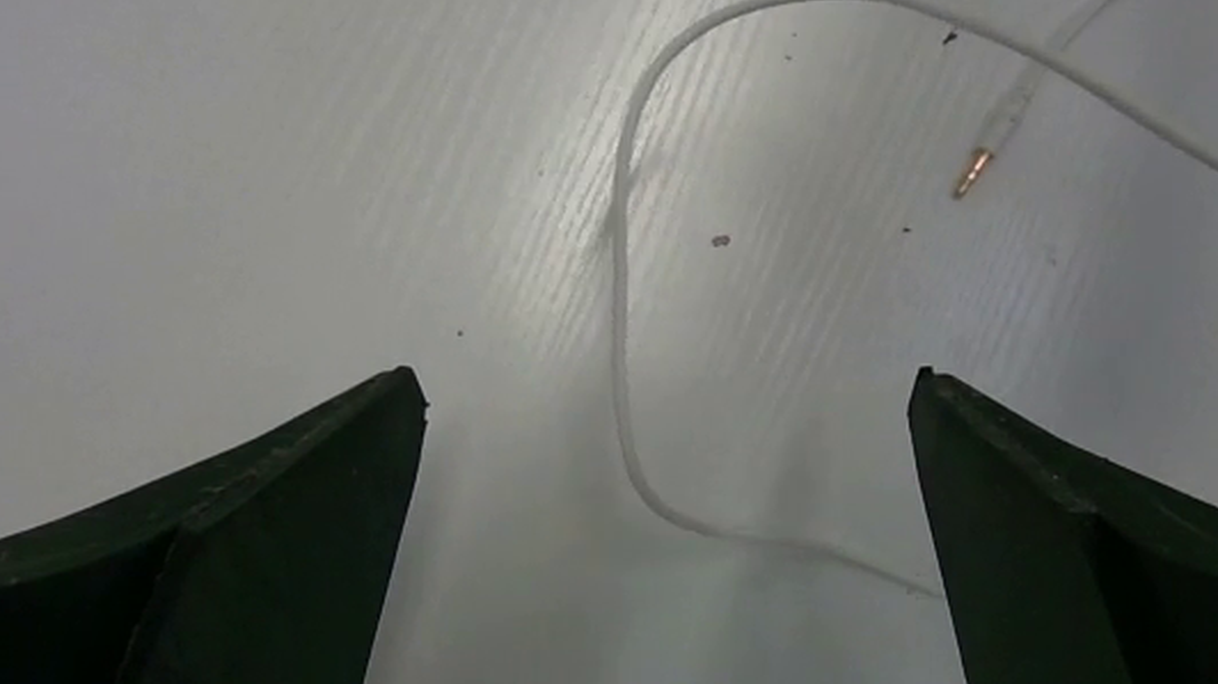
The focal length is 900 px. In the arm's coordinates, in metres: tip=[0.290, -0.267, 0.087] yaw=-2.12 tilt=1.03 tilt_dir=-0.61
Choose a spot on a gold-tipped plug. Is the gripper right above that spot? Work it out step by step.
Gold-tipped plug: at (983, 156)
Spot straight below the gripper: (645, 407)
Gap right in the picture ≈ 0.093 m
Gap up in the picture ≈ 0.069 m
Picture right, in the arm's axes = (cos(yaw), sin(yaw)) = (cos(-2.12), sin(-2.12)) = (-0.522, -0.853)
Picture up, in the arm's axes = (-sin(yaw), cos(yaw)) = (0.853, -0.522)
Move = gap right * picture right + gap up * picture up = 0.093 * (-0.522, -0.853) + 0.069 * (0.853, -0.522) = (0.010, -0.115) m
New position = tip + move = (0.290, -0.267) + (0.010, -0.115) = (0.300, -0.382) m
Distance to move = sqrt(0.010^2 + (-0.115)^2) = 0.115 m
Lined up (within 0.02 m)? 0.115 >= 0.02, so no
